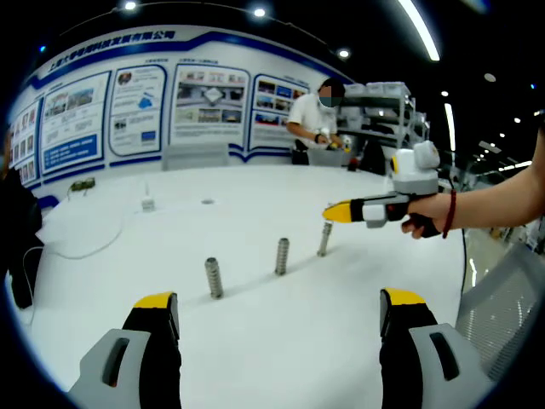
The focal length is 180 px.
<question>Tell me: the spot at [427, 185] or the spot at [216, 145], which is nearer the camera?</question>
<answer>The spot at [427, 185].</answer>
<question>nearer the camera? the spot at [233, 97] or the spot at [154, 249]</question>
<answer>The spot at [154, 249].</answer>
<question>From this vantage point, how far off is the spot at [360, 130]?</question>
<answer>209.9 centimetres.</answer>
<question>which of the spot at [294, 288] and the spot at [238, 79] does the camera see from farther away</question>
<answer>The spot at [238, 79].</answer>
